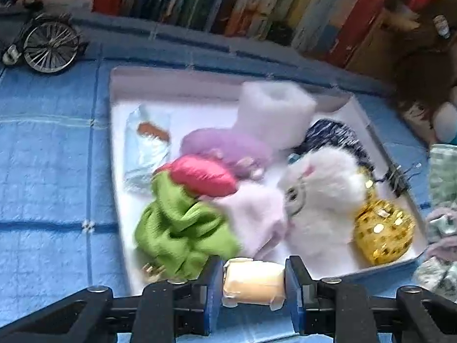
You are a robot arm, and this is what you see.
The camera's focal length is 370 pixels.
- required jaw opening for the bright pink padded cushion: 2.5 centimetres
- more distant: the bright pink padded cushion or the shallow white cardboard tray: the shallow white cardboard tray
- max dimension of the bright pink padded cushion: 4.7 centimetres
